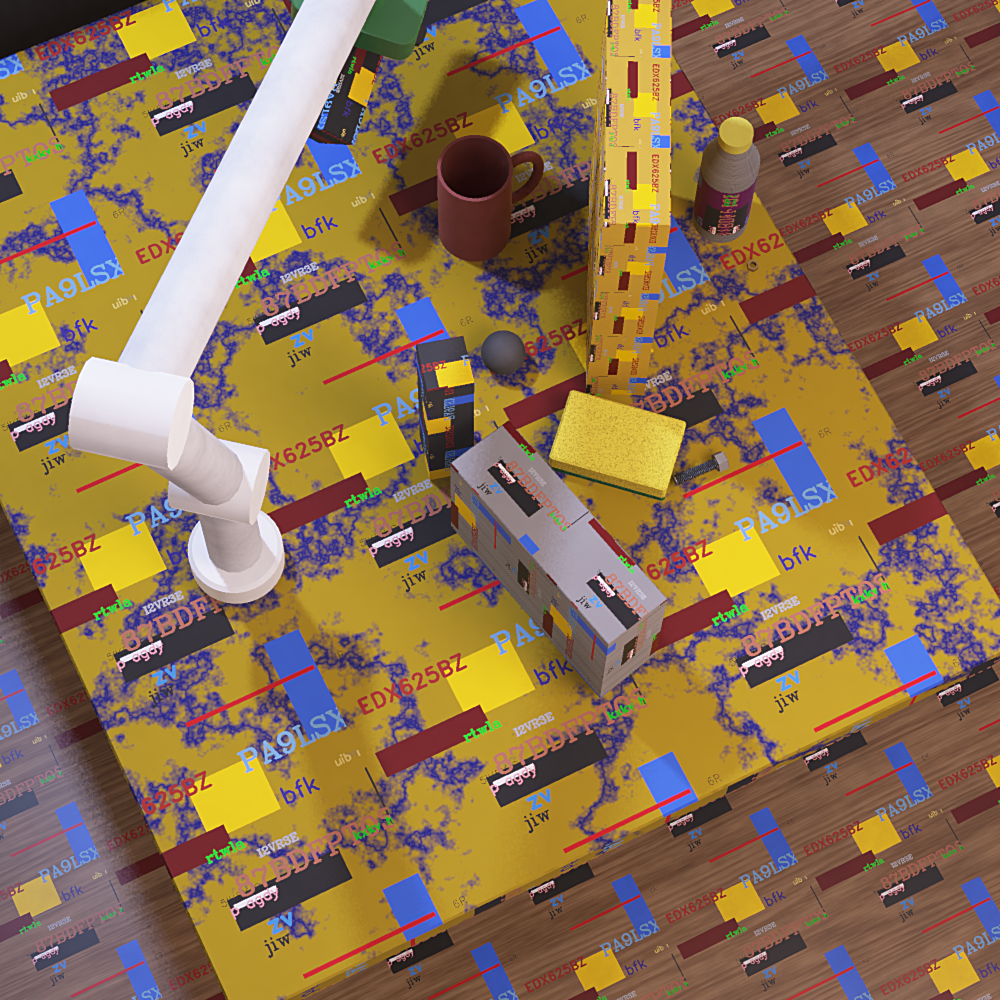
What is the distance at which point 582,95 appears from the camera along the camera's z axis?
2453 millimetres

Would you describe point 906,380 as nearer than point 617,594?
No

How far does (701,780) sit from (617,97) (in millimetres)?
578

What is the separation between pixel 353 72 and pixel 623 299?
0.32 metres

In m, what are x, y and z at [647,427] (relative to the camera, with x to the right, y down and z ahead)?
(0.130, -0.064, 2.296)

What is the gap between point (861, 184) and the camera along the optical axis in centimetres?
321.7

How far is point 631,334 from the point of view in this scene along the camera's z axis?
7.286 feet

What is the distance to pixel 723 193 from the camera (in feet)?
7.58

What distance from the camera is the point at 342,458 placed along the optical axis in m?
2.31

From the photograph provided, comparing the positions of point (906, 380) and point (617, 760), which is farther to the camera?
point (906, 380)

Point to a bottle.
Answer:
(726, 182)

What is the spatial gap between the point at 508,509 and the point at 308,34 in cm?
44.1

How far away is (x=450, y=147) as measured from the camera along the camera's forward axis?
2.30 metres

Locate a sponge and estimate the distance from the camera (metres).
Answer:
(617, 445), 2.289 metres

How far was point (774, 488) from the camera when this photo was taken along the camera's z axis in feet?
7.56

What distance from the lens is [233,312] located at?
236.3 centimetres

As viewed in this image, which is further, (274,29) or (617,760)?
(274,29)

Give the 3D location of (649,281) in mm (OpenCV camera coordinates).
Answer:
(122, -179, 2128)

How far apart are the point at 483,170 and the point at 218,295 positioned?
0.62 meters
